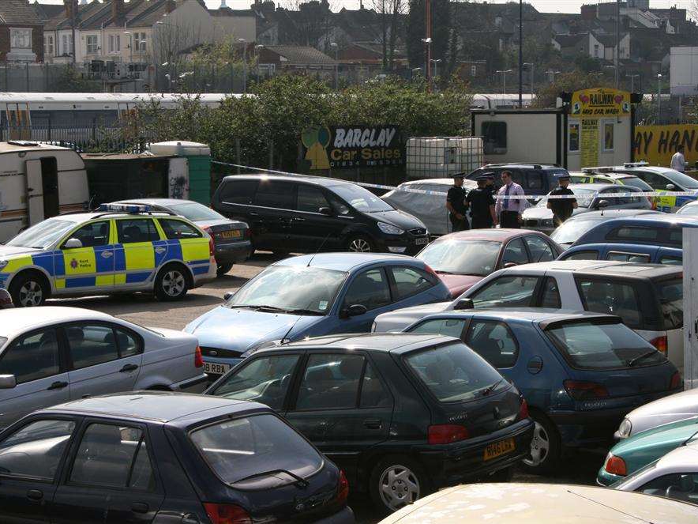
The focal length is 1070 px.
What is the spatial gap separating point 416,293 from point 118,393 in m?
6.00

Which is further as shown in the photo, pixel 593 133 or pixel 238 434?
pixel 593 133

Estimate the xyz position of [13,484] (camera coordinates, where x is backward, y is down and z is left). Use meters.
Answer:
(-6.27, 1.31, 1.97)

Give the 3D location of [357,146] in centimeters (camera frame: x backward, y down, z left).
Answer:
(-3229, -347, -25)

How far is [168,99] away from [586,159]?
48.1 feet

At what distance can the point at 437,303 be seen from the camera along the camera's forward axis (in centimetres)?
1182

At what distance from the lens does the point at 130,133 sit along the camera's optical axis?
1183 inches

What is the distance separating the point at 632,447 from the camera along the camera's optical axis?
6.98 m

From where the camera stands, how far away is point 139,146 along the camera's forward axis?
2956cm

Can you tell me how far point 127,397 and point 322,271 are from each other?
5.52m

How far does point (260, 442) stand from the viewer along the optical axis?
6104mm

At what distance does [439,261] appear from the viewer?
588 inches

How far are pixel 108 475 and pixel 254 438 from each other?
834 millimetres

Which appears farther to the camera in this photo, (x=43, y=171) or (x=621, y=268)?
(x=43, y=171)

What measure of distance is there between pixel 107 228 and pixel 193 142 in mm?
11133

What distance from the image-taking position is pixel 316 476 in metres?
6.12

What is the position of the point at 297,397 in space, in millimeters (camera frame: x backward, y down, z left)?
(-7949, 1002, 384)

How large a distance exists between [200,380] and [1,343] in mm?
1998

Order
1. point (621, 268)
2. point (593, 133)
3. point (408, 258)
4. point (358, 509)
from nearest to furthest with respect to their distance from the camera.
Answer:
point (358, 509)
point (621, 268)
point (408, 258)
point (593, 133)

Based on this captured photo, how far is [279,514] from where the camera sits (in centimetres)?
579

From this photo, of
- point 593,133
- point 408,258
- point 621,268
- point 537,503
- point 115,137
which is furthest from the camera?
point 593,133

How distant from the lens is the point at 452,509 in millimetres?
3805

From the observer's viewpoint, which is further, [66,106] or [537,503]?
[66,106]
